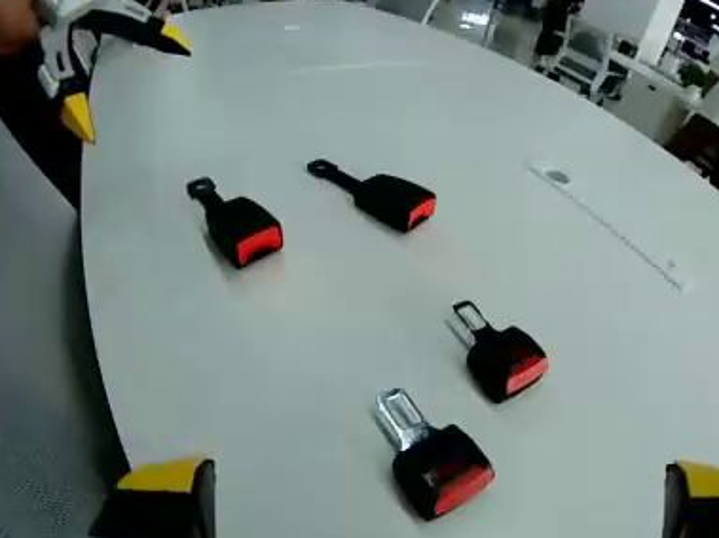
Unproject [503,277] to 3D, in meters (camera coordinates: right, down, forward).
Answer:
(0.134, 0.007, 0.357)

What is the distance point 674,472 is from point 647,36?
5061 millimetres

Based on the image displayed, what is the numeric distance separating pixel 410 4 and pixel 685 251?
4.947ft

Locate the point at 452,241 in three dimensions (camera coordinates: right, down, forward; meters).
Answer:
(0.091, -0.028, 0.387)

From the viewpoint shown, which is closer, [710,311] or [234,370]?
[234,370]

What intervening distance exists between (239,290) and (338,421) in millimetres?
136

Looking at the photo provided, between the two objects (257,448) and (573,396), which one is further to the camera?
(573,396)

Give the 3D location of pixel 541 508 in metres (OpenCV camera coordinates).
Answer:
(0.113, 0.156, 0.207)

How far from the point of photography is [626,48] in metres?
3.134

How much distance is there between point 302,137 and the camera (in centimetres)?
51.1

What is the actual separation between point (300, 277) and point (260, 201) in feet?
0.381

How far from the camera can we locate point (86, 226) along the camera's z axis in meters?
0.358

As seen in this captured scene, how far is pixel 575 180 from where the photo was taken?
1.725 feet

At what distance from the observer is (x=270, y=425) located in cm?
24.1

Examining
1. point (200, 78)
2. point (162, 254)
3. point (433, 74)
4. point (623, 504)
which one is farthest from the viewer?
point (433, 74)

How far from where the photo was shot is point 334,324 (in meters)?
0.303

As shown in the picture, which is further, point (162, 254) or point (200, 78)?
point (200, 78)

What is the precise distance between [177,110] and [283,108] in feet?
0.574

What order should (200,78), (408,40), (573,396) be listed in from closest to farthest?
(573,396) → (200,78) → (408,40)

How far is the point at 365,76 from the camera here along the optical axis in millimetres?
727

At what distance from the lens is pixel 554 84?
957mm

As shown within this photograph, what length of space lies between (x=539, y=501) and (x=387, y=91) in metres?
0.665

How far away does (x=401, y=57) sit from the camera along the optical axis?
0.879 meters
